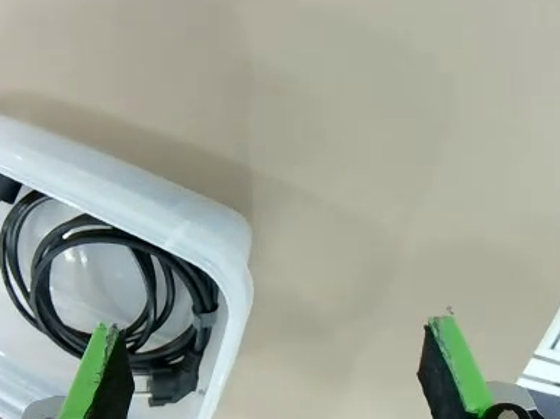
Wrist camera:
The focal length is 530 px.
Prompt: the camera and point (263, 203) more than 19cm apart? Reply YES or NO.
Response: YES

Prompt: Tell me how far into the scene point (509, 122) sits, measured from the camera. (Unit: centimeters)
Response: approximately 33.5cm

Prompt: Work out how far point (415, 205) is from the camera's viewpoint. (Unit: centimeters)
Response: approximately 36.5cm

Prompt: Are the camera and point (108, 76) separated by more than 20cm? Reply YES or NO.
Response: YES

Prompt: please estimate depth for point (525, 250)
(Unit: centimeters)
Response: approximately 36.2cm

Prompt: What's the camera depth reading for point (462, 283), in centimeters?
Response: approximately 37.9cm

